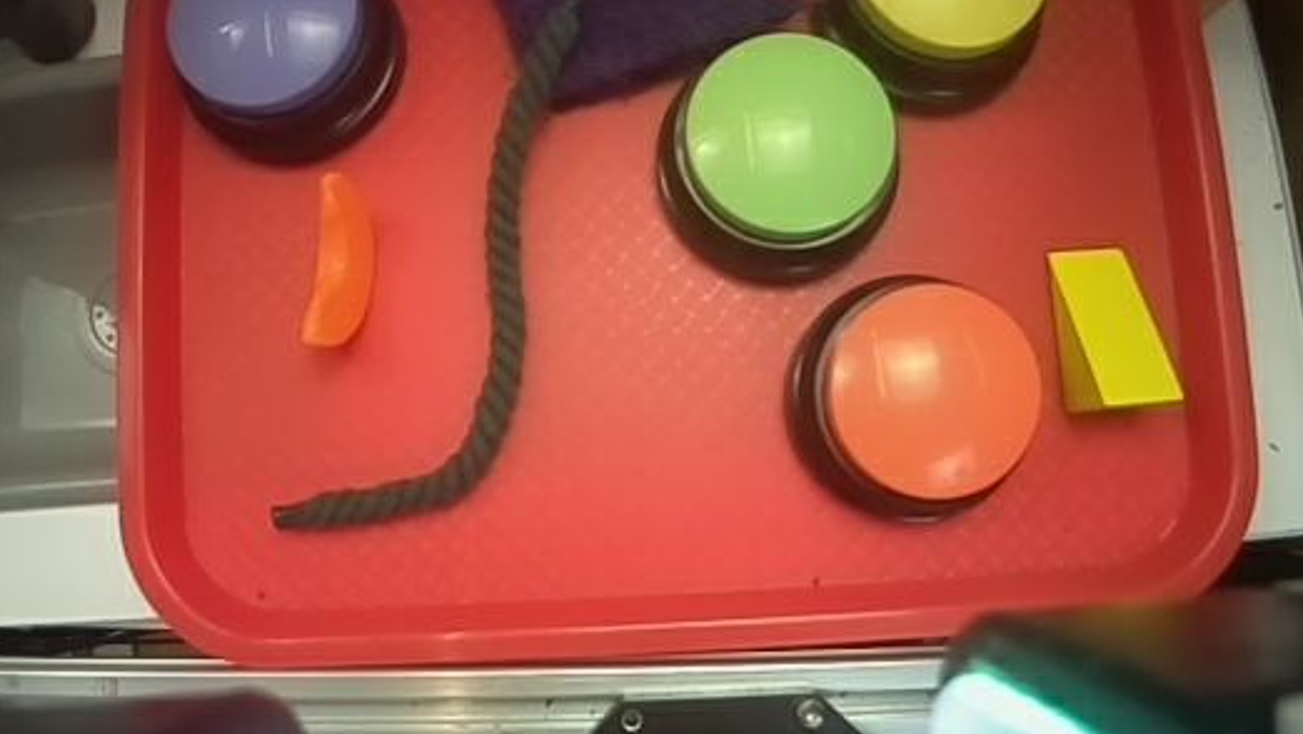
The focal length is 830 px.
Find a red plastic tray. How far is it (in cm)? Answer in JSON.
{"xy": [647, 523], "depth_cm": 31.7}
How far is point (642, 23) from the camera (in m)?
0.315
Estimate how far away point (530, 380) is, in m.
0.320
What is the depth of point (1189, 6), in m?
0.323
